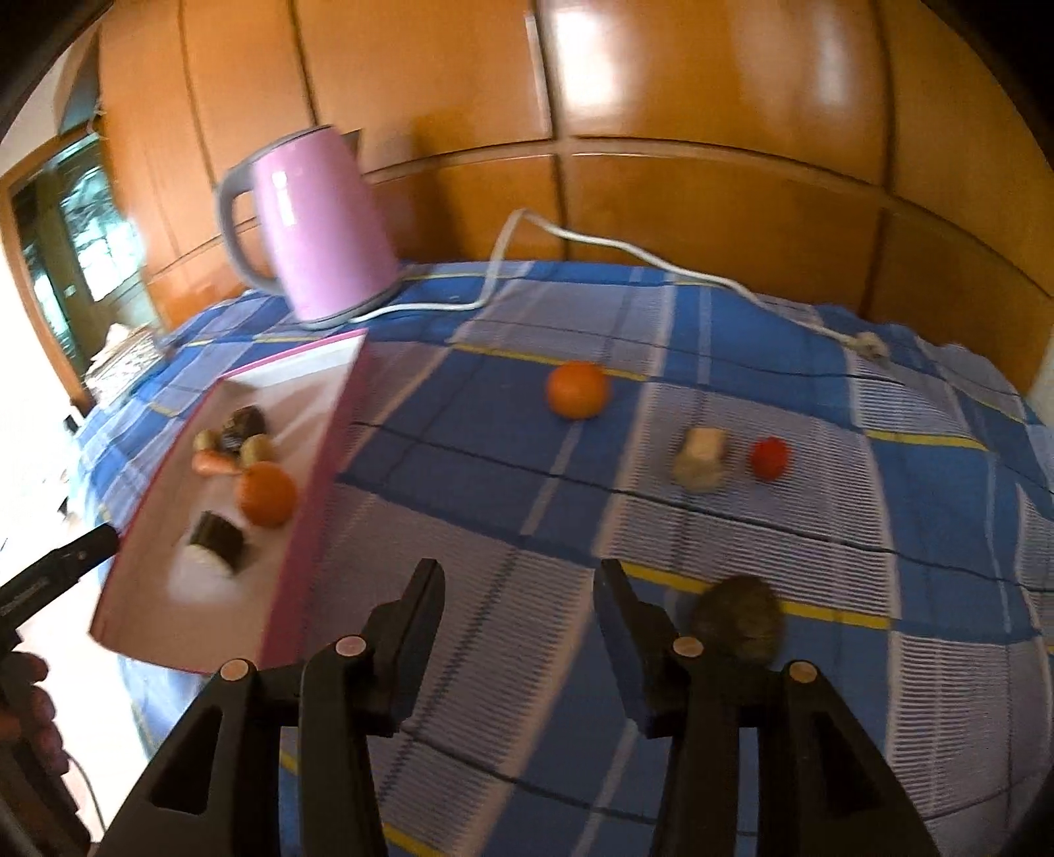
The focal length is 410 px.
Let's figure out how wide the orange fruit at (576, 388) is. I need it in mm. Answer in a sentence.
A grasp on the orange fruit at (576, 388) requires a jaw opening of about 39 mm.
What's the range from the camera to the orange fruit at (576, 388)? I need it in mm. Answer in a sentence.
The distance from the camera to the orange fruit at (576, 388) comes out to 239 mm.
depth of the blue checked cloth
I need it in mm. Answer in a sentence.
Along the camera's viewing axis, the blue checked cloth is 164 mm out.
